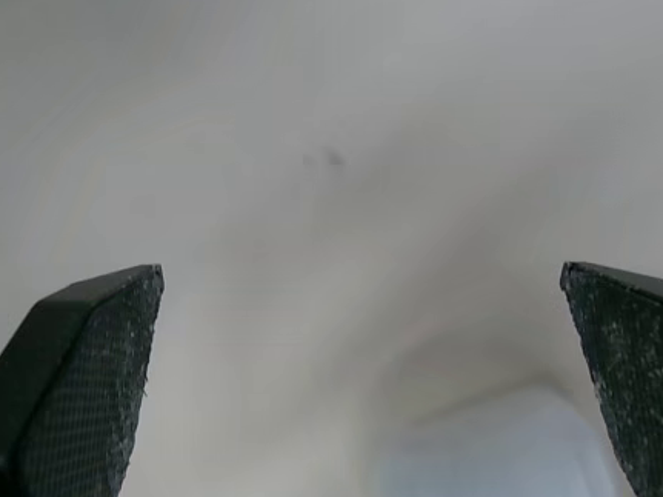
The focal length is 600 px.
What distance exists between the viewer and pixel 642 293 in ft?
0.270

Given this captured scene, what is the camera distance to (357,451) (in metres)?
0.143

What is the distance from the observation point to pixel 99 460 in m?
0.072

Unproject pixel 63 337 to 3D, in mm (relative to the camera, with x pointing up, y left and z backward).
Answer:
(-10, 30, -67)

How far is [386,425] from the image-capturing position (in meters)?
0.144

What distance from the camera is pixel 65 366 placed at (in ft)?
0.208

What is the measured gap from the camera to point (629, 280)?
90mm

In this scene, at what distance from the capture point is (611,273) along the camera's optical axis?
9.5cm

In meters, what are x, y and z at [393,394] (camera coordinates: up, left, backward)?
(-0.035, -0.015, -0.145)

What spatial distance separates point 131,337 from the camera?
87 millimetres

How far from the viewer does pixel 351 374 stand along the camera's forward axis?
0.483 feet

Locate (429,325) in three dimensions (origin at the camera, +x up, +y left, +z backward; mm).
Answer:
(-19, -24, -147)
